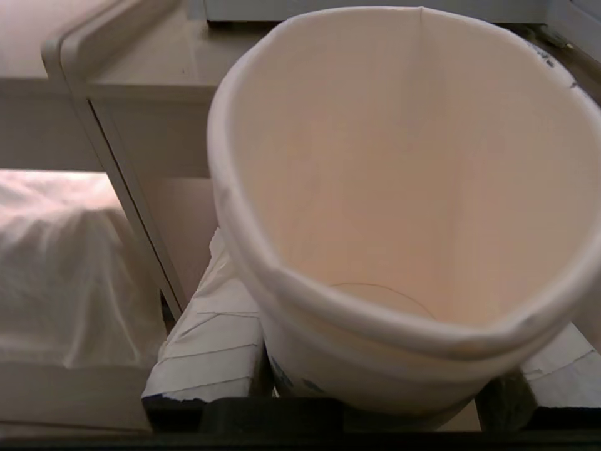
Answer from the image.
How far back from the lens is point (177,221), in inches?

Approximately 21.3 in.

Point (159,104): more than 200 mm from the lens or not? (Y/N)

Y

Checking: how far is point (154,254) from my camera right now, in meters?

It's about 0.517 m away.

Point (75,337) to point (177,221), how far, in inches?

Approximately 13.8 in.

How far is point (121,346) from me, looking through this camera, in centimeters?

I'd say 71.1 cm.

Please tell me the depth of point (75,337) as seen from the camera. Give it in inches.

28.4 in.

